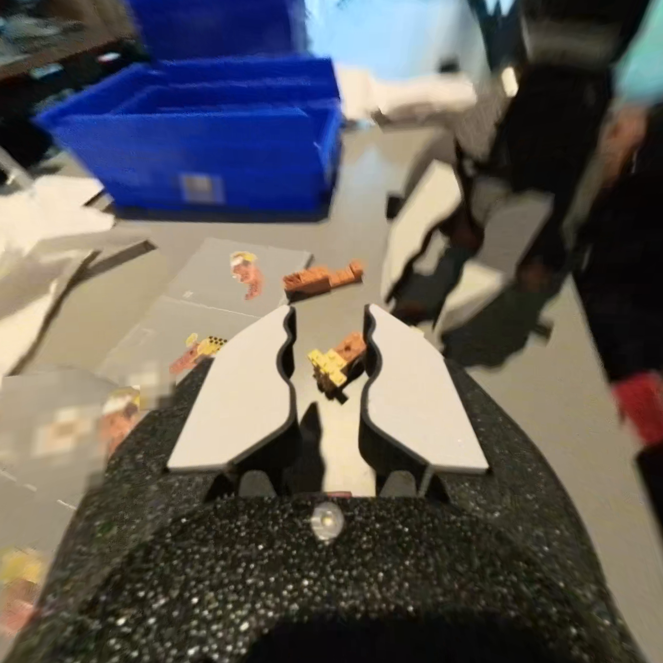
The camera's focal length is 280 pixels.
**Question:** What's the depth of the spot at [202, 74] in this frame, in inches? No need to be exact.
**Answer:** approximately 16 inches

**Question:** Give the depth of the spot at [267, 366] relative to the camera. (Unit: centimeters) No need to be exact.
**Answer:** approximately 9 centimeters

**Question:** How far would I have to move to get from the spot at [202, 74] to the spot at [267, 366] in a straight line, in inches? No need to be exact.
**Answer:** approximately 20 inches

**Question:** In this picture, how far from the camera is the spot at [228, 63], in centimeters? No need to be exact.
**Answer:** approximately 39 centimeters

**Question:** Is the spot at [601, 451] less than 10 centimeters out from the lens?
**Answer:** no

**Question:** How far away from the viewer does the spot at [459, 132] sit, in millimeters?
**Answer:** approximately 168 millimeters

